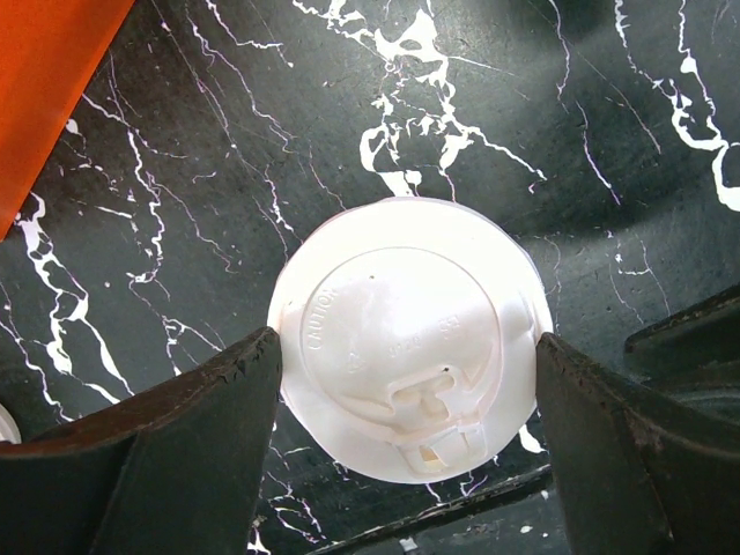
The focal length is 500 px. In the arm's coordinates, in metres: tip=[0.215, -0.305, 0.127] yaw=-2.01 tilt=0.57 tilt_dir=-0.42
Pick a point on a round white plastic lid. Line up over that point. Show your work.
Round white plastic lid: pixel (408, 317)
Spot straight below the gripper: (407, 341)
Gap right in the picture ≈ 0.001 m
Gap up in the picture ≈ 0.008 m
Picture right, in the arm's axes = (cos(yaw), sin(yaw)) = (cos(-2.01), sin(-2.01)) = (-0.425, -0.905)
Picture up, in the arm's axes = (-sin(yaw), cos(yaw)) = (0.905, -0.425)
Move = gap right × picture right + gap up × picture up = 0.001 × (-0.425, -0.905) + 0.008 × (0.905, -0.425) = (0.007, -0.004) m
Target = tip + move = (0.215, -0.305) + (0.007, -0.004) = (0.222, -0.309) m
Distance to move = √(0.007² + (-0.004)²) = 0.008 m
Lined up already (within 0.02 m)? 0.008 < 0.02, so yes
